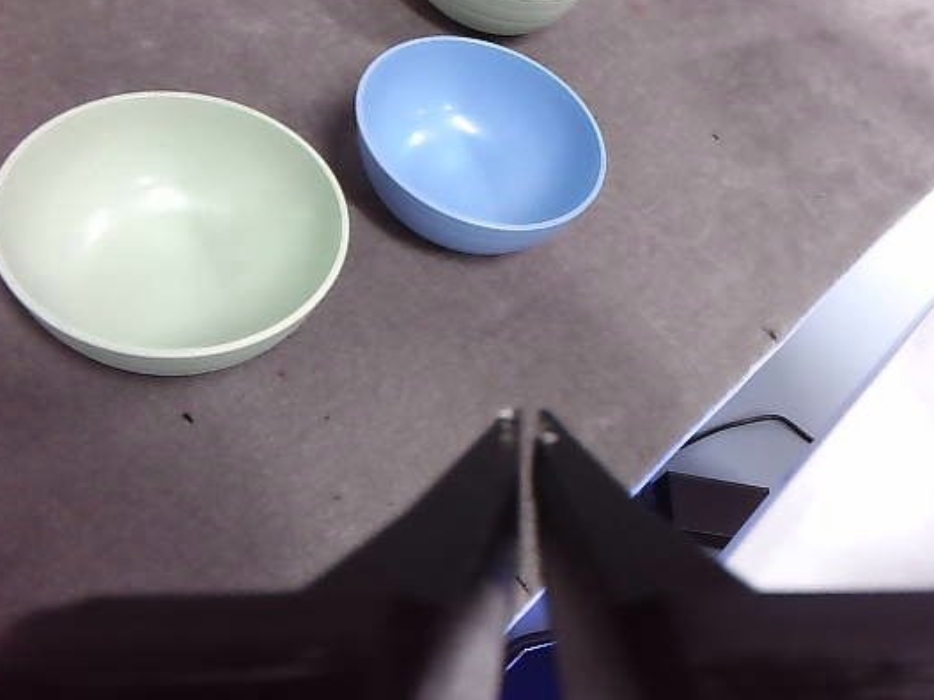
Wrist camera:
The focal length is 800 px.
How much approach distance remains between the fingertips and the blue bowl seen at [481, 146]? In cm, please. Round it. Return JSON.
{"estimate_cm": 36}
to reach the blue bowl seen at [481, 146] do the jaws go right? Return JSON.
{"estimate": false}
